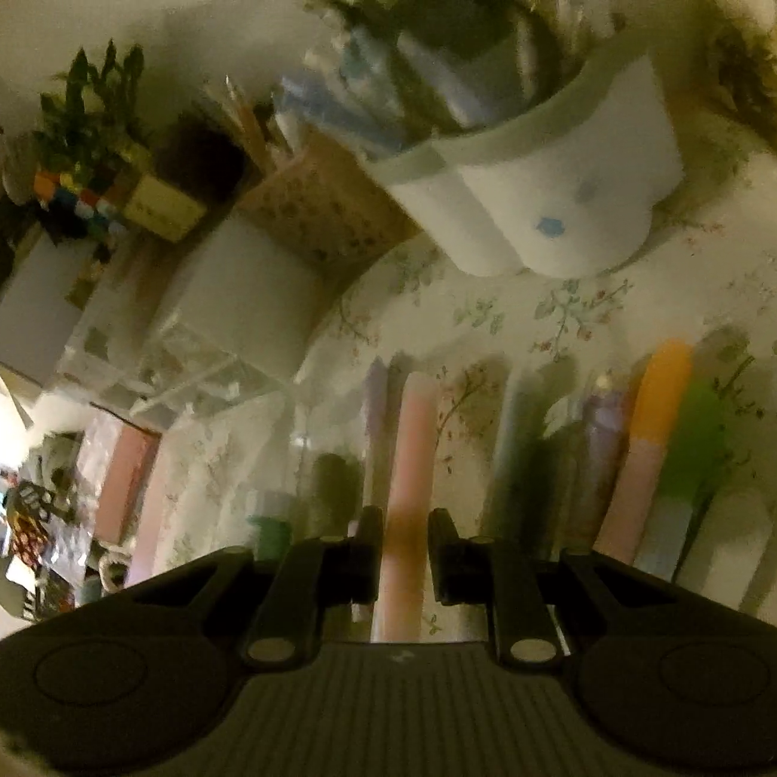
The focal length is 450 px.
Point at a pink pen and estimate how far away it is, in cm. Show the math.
Position in the image: (407, 473)
Edge pixels: (386, 506), (430, 509)
Size in the image = √((430 − 386)² + (509 − 506)²) = 44 px
Physical size ≈ 1.3 cm
Depth = focal length × physical size ÷ size in the image = 450 × 1.3 ÷ 44 = 13.3 cm
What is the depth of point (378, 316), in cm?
26.0
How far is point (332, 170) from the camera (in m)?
0.237
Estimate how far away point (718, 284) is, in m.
0.141
